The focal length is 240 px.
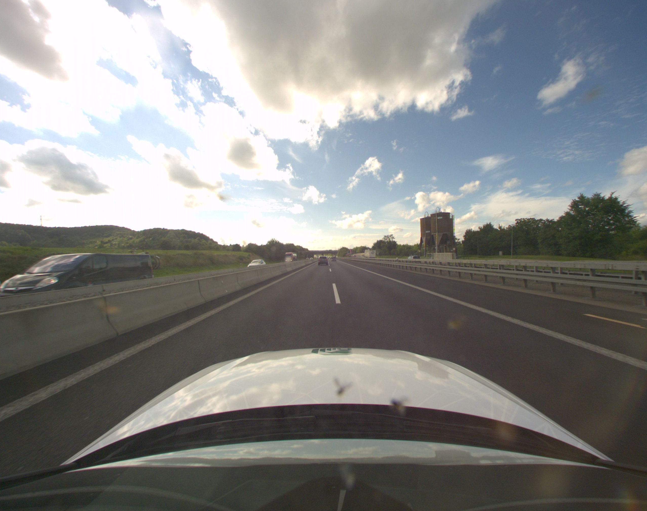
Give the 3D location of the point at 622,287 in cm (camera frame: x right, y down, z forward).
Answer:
(834, 87, 667)

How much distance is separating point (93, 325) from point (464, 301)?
31.0 feet

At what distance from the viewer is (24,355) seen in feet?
11.6

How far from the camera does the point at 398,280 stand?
14.7m

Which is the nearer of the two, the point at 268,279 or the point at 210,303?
the point at 210,303

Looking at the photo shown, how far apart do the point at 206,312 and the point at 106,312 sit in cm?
226

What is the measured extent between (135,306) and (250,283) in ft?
25.3

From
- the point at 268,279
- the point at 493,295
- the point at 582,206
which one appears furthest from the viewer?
the point at 582,206

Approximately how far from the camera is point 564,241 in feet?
156

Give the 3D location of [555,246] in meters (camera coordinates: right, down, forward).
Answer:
(48.67, -1.77, 50.47)

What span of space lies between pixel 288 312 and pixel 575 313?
728 centimetres

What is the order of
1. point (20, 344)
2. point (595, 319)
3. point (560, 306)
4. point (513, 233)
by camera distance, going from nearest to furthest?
point (20, 344), point (595, 319), point (560, 306), point (513, 233)

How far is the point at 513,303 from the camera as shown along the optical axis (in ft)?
24.2

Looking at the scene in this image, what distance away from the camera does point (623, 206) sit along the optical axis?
41.1 metres

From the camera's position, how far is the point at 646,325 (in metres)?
4.84

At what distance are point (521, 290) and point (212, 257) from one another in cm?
5301

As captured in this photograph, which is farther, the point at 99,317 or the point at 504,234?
the point at 504,234

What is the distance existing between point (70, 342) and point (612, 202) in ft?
217

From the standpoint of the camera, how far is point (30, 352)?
11.9 ft

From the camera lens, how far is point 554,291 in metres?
9.08

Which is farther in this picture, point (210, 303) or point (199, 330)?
point (210, 303)

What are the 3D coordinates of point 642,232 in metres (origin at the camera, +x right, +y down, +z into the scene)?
(73.38, -5.31, 54.96)

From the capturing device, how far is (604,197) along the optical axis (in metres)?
42.8
